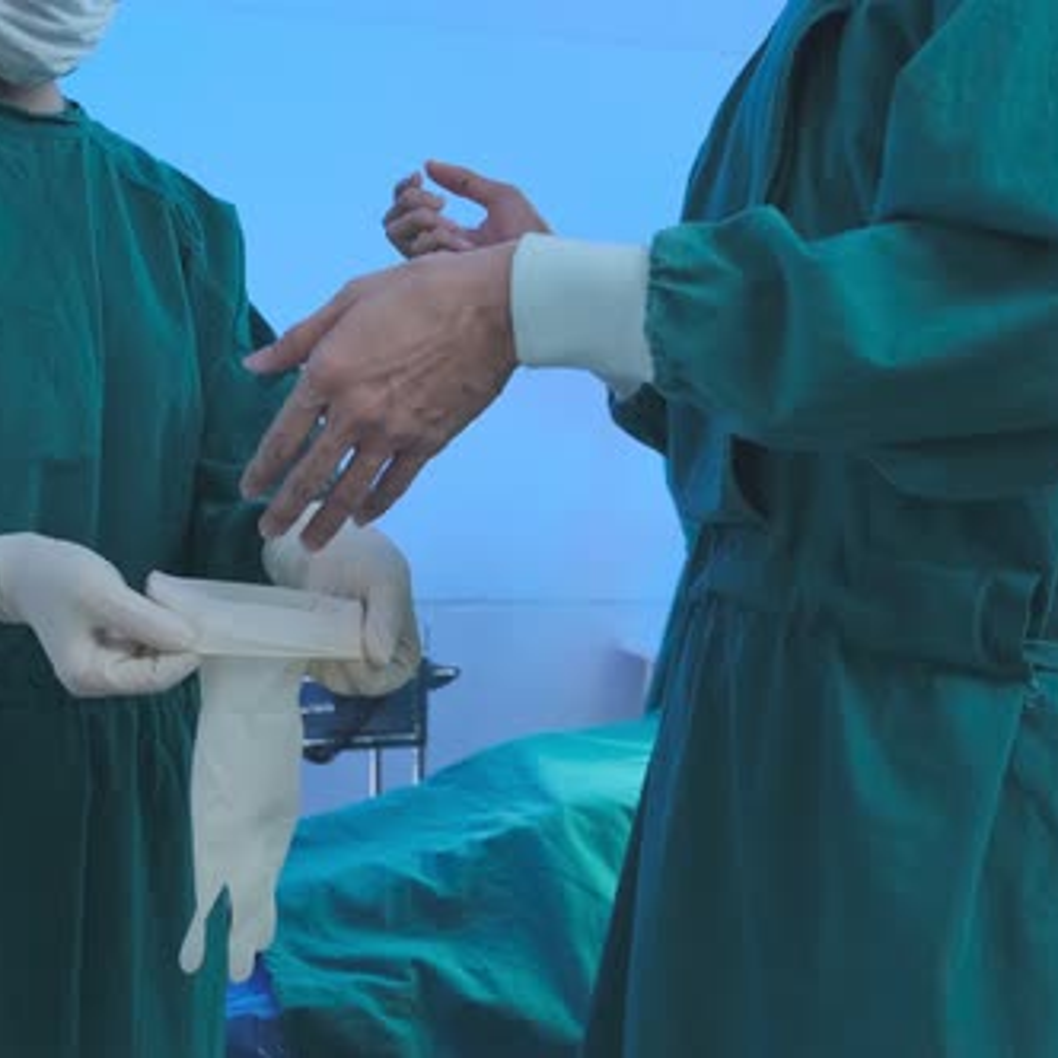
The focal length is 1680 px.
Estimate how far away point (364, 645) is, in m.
1.06
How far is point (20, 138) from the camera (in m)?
1.29
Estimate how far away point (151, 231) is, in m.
1.37
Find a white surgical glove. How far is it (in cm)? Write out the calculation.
Location: (250, 744)
Endpoints: (231, 976), (262, 587)
Size in pixels = sqrt((262 - 231)^2 + (976 - 587)^2) = 390 px
Real size ≈ 24.0 cm
Depth = focal length * real size / size in pixels = 1680 * 24.0 / 390 = 103.4 cm
